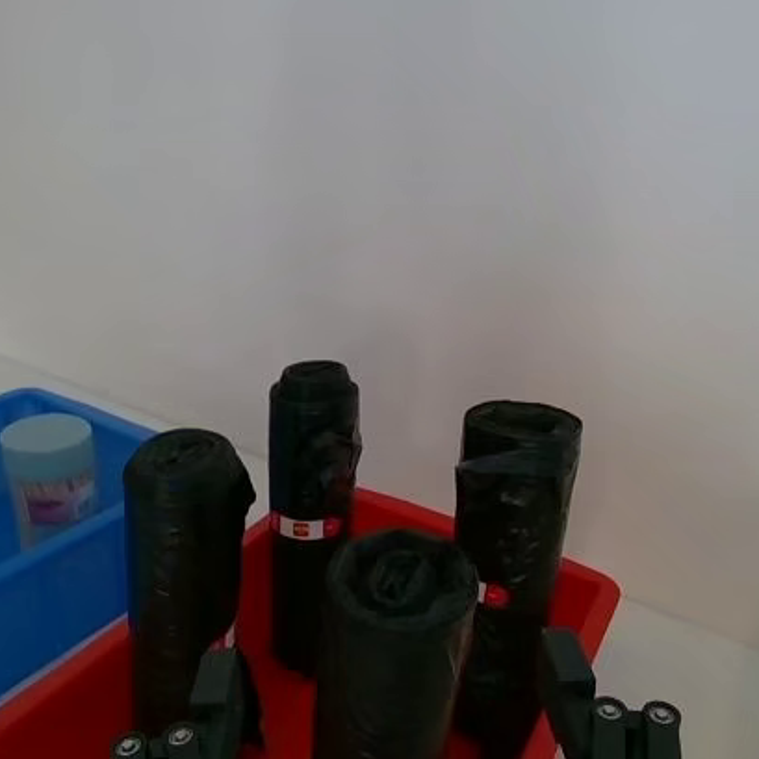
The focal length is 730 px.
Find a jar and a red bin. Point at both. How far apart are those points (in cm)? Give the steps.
Jar: at (47, 481), depth ~ 41.0 cm
Red bin: at (43, 737), depth ~ 26.7 cm
Gap in the image plane ~ 10.5 cm
Depth gap = 41.0 - 26.7 = 14.3 cm
Total distance = sqrt(gap in the image plane**2 + depth gap**2) = sqrt(10.5**2 + 14.3**2) = 17.7 cm
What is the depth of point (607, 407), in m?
0.425
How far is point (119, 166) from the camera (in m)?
0.554
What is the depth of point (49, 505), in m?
0.416
